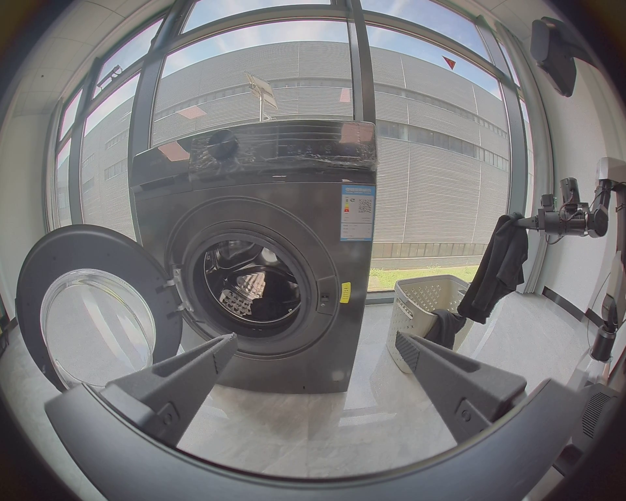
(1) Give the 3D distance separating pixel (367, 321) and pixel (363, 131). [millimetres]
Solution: roughly 964 millimeters
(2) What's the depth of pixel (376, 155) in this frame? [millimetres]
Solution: roughly 282 millimeters
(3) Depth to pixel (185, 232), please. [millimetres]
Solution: roughly 334 millimeters
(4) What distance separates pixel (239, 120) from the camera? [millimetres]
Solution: roughly 782 millimeters
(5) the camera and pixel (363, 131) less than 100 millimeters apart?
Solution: no
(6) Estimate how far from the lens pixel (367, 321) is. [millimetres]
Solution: roughly 944 millimeters
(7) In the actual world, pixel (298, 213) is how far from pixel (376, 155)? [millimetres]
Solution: roughly 187 millimeters
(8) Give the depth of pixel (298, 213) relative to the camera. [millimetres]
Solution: roughly 322 millimeters
